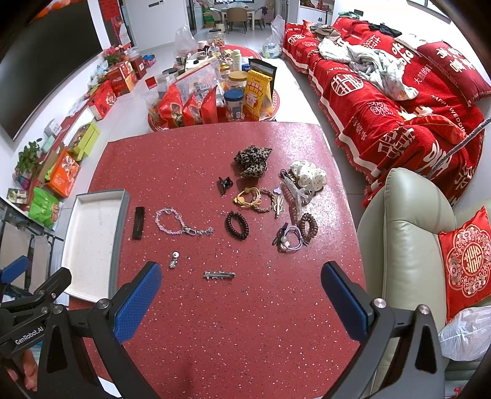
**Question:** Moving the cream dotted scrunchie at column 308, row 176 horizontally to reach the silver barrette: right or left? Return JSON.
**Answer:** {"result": "left"}

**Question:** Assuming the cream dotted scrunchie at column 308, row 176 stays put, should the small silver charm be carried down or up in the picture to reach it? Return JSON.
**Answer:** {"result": "up"}

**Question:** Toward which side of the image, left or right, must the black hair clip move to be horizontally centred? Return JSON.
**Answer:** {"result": "right"}

